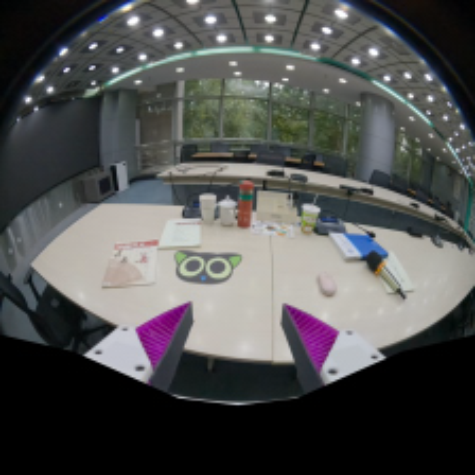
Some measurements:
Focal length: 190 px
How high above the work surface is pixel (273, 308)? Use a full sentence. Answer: Measured up from the work surface, pixel (273, 308) is at 0.0 centimeters.
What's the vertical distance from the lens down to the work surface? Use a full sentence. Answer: The camera is 42.7 centimeters above the work surface.
